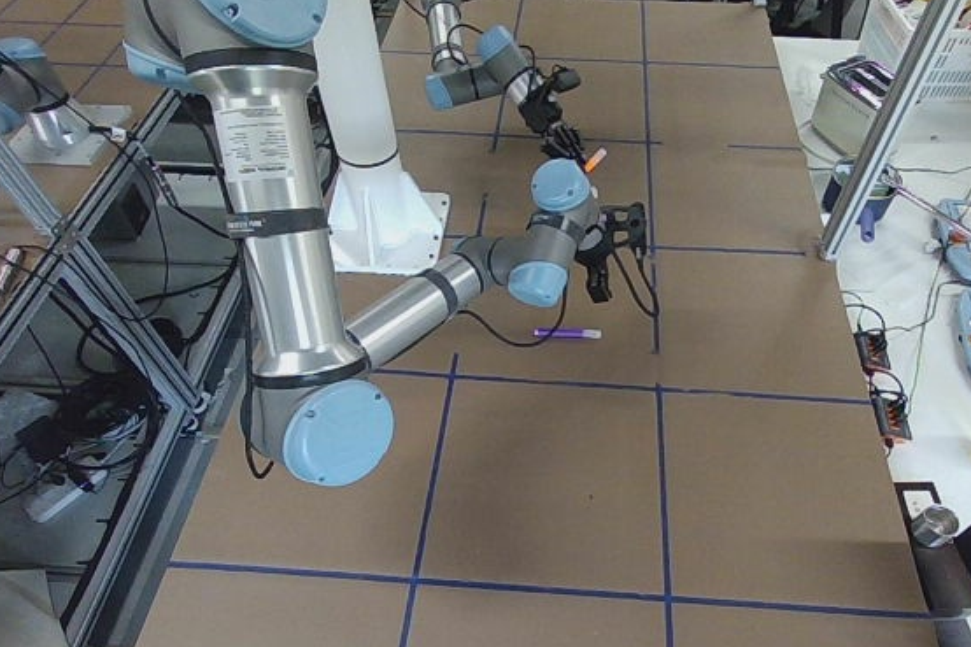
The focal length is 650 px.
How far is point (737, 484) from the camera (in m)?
1.121
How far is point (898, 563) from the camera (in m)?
1.038
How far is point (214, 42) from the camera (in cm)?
55.0
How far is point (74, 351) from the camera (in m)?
2.208
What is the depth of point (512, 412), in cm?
120.3
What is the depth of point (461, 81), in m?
1.391
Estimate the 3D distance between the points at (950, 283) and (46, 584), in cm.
245.1
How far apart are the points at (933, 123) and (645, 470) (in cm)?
159.2
